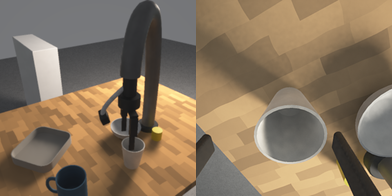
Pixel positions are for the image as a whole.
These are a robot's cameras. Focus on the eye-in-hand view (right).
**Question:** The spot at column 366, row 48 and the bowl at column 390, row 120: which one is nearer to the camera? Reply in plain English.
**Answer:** When the spot at column 366, row 48 and the bowl at column 390, row 120 are compared by distance to the camera, the closer is the spot at column 366, row 48.

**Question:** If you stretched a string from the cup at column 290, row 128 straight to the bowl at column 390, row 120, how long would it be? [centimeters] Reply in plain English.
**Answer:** The cup at column 290, row 128 and the bowl at column 390, row 120 sit about 18.2 centimeters from each other.

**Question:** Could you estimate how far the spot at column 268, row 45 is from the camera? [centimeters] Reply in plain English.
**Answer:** From where the picture was taken, the spot at column 268, row 45 is about 18.4 centimeters away.

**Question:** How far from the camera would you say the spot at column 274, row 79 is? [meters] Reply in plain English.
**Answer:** From where the picture was taken, the spot at column 274, row 79 is about 0.204 meters away.

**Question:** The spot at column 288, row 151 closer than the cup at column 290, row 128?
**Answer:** yes

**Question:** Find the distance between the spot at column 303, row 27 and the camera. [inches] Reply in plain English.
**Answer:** Seen from the camera, the spot at column 303, row 27 lies at a depth of 7.0 inches.

